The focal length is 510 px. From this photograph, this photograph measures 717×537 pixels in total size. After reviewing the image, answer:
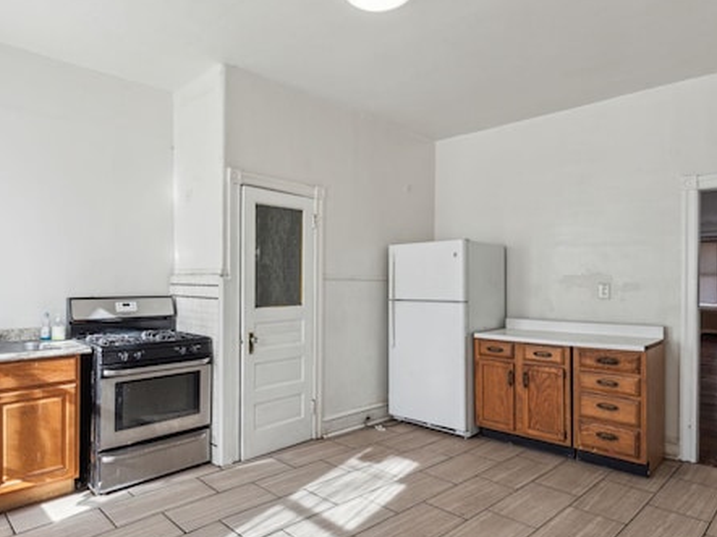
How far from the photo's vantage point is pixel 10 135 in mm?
3124

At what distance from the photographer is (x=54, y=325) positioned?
327 cm

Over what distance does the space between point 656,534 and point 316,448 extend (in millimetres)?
2196

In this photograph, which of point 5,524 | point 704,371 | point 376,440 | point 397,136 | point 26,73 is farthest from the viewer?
point 704,371

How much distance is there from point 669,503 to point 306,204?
3.08 metres

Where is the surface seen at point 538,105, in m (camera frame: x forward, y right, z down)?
(4.36, 1.52, -1.38)

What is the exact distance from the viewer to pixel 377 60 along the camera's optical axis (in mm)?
3459

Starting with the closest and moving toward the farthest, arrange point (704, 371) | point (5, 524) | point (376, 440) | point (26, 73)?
point (5, 524) → point (26, 73) → point (376, 440) → point (704, 371)

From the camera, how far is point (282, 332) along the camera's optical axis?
3877 mm

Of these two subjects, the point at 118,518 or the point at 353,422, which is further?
the point at 353,422

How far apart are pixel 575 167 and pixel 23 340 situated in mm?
4382

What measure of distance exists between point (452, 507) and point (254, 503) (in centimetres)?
114

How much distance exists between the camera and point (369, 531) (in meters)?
2.68

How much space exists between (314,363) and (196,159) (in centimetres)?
183

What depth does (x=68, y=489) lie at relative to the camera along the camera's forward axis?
2.99 metres

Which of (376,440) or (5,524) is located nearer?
(5,524)

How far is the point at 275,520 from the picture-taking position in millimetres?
2761

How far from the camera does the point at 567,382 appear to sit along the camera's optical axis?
3821 mm

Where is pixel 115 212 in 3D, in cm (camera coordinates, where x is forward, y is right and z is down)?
(361, -176, -41)

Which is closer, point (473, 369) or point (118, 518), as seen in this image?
point (118, 518)

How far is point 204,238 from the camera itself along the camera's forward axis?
362cm

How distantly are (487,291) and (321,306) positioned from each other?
1479mm

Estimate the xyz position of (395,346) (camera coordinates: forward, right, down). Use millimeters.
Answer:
(4638, 330, 707)
